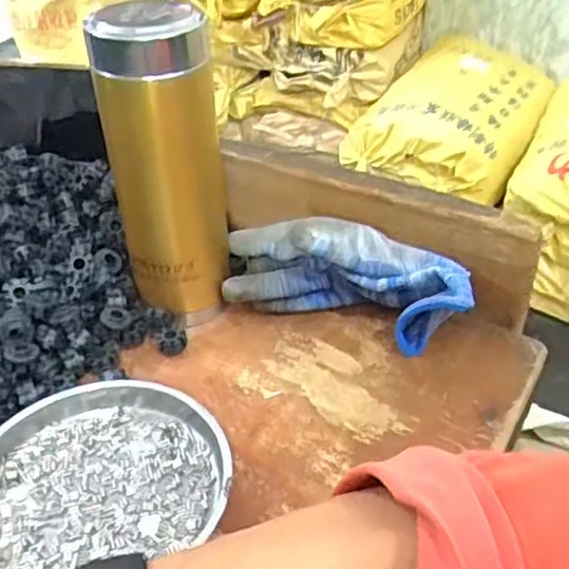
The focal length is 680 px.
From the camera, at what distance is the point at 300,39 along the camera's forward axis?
185.0 cm

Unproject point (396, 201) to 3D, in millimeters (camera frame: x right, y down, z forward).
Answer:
(70, -52, 428)

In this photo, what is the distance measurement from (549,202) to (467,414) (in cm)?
110.8

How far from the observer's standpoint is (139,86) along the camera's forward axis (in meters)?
0.369

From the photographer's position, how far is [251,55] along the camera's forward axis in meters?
1.866

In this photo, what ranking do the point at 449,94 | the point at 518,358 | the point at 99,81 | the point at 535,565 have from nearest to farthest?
the point at 535,565, the point at 99,81, the point at 518,358, the point at 449,94

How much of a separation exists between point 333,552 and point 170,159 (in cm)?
26.0

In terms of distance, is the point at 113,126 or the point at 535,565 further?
the point at 113,126

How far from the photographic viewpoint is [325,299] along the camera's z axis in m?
0.454

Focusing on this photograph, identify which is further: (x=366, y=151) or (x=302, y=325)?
(x=366, y=151)

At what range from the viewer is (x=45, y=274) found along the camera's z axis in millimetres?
457

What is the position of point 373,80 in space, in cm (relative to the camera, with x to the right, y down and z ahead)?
(24.5, -56.2, 189.0)

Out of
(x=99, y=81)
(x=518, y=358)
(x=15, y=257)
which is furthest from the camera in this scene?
(x=15, y=257)

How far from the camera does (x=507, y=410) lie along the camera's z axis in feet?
1.266

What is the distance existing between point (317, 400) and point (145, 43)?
0.217 meters

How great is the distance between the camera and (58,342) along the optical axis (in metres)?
0.415

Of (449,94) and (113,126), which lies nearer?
(113,126)

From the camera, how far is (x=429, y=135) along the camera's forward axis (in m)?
1.541

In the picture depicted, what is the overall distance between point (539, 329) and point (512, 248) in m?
1.250

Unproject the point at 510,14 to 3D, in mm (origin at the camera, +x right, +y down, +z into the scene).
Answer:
(581, -695, 1746)

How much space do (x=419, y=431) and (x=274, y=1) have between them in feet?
5.508

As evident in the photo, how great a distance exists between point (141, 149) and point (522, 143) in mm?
1341

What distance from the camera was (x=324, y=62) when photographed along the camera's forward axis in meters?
1.851
